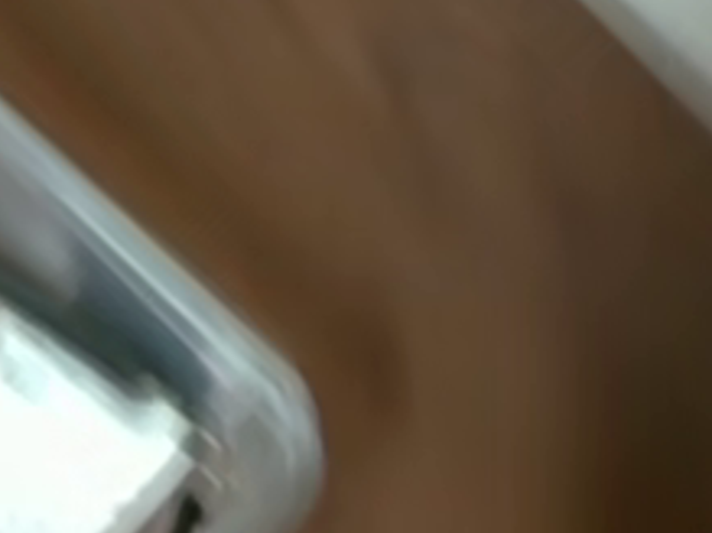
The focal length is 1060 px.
Report the depth value at the point at (x=232, y=76). Measure in m. Reply in plain English.
=> Judging by eye, the point at (x=232, y=76) is 0.439 meters from the camera.
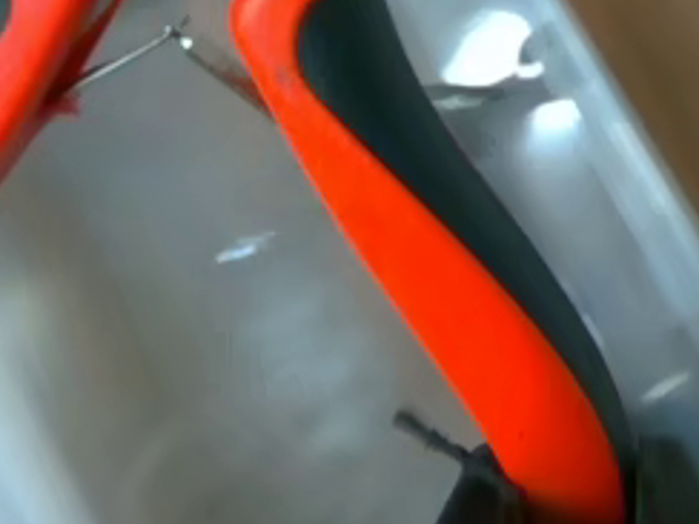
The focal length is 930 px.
Report the depth value at the point at (x=431, y=75). Measure in m. Reply in plain English.
=> Judging by eye, the point at (x=431, y=75) is 0.314 meters from the camera.
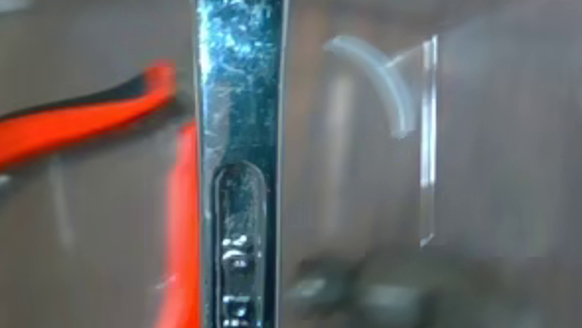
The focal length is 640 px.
Report the depth value at the point at (x=385, y=263). Measure in m. Reply in plain English.
=> Judging by eye, the point at (x=385, y=263) is 0.204 meters from the camera.
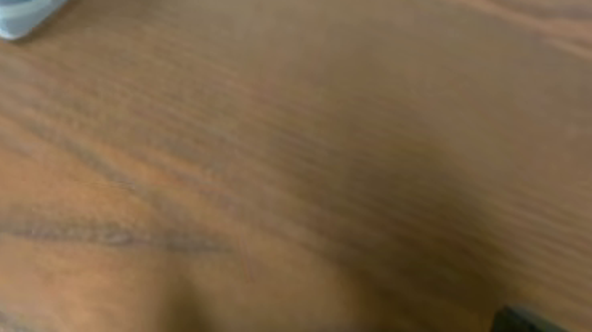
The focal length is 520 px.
Report the depth value at the point at (x=159, y=111). Measure in m. Reply in plain English.
=> Judging by eye, the point at (x=159, y=111) is 0.219 meters from the camera.
